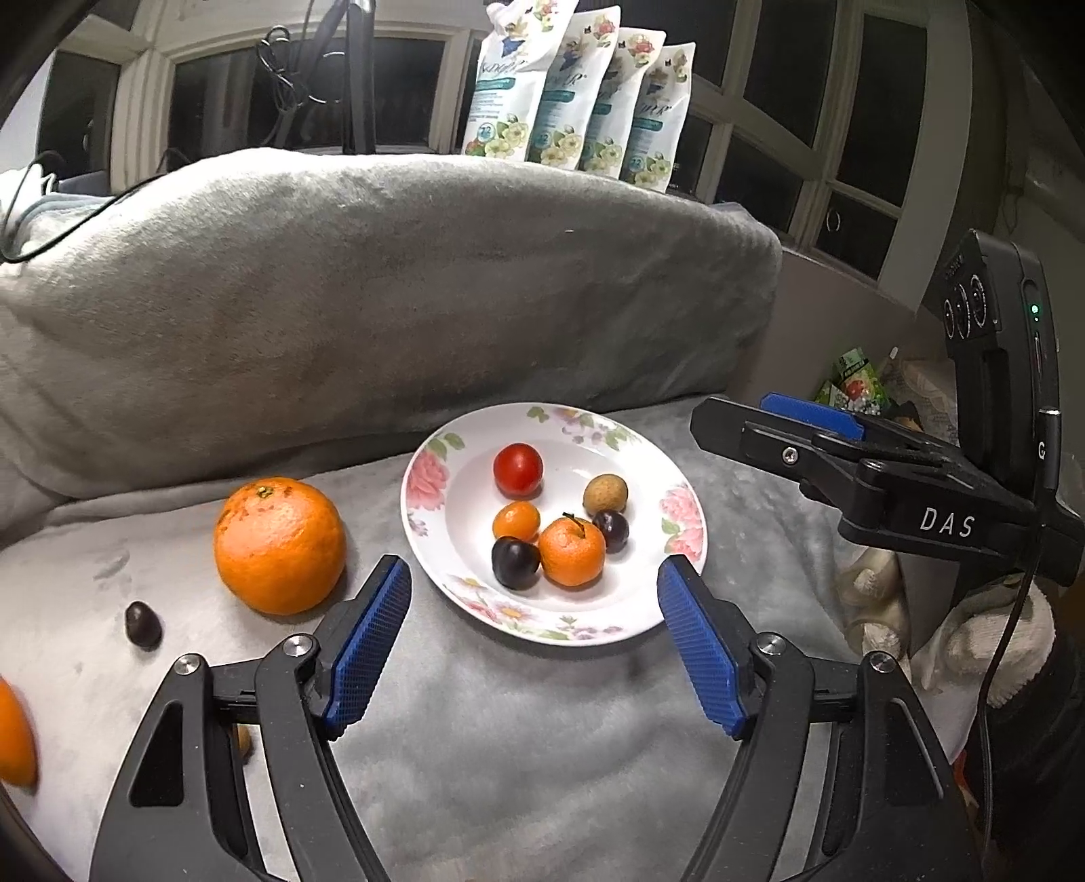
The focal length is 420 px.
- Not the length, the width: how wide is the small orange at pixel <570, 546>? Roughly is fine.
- 4 centimetres wide.
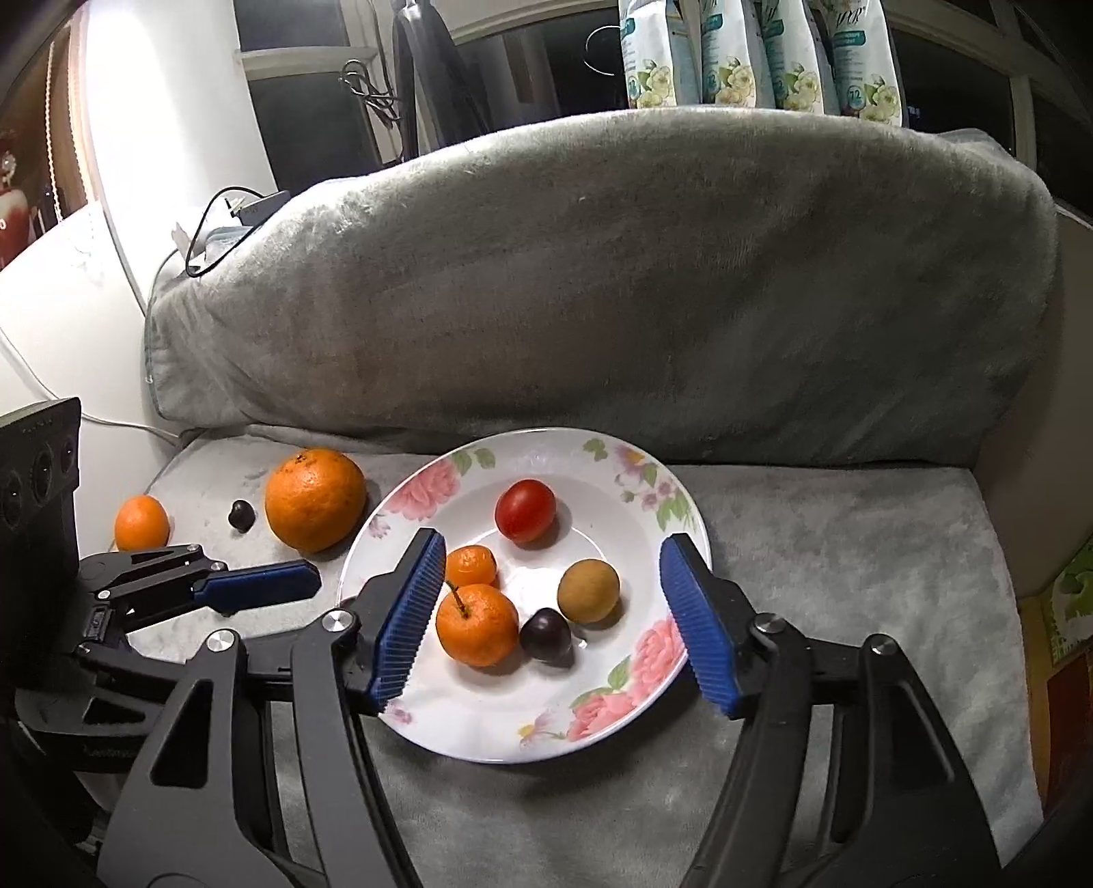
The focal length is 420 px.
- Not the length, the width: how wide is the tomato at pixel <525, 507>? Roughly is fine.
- 3 centimetres wide.
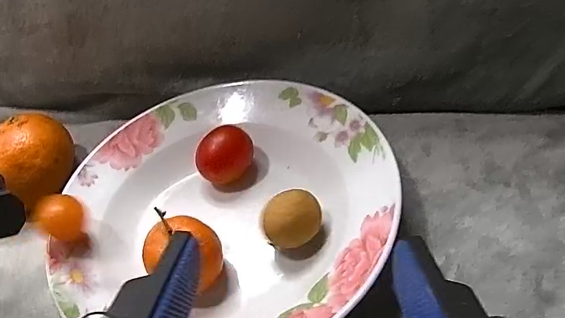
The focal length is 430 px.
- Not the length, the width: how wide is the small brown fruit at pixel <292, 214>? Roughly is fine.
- 3 centimetres wide.
